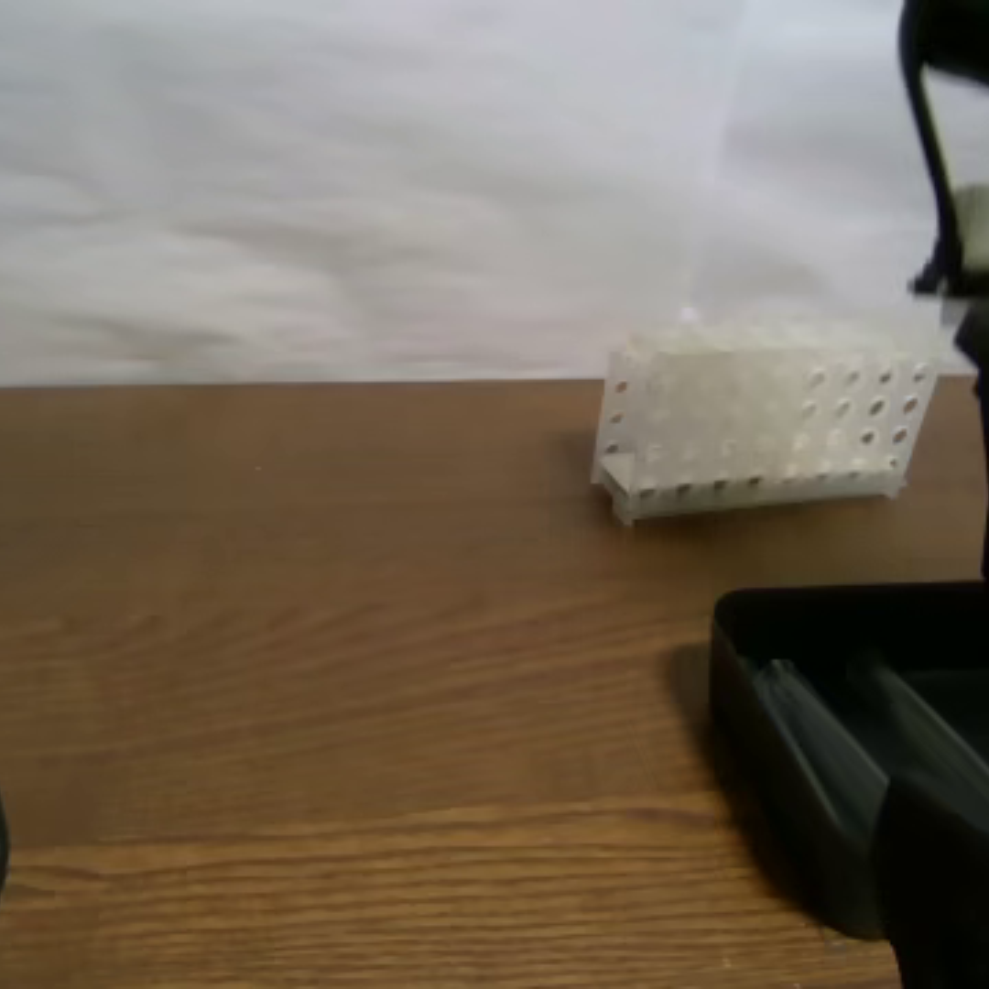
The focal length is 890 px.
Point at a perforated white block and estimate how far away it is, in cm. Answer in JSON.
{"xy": [765, 410], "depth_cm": 47.4}
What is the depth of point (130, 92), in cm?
52.2
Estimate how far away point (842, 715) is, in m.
0.36
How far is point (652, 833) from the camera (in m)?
0.31
